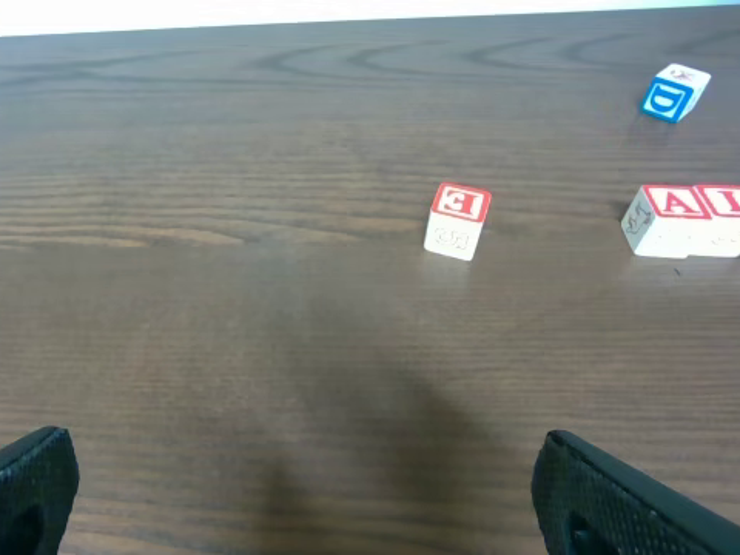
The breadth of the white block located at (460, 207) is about 1 inch.
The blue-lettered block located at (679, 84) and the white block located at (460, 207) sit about 9 inches from each other.
